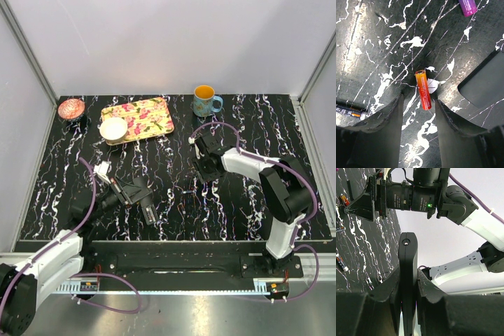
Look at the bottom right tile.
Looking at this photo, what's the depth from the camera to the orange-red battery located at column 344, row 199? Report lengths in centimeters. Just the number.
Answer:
32.2
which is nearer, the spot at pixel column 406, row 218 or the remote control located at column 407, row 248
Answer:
remote control located at column 407, row 248
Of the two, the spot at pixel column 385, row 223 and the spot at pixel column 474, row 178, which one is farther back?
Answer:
spot at pixel column 474, row 178
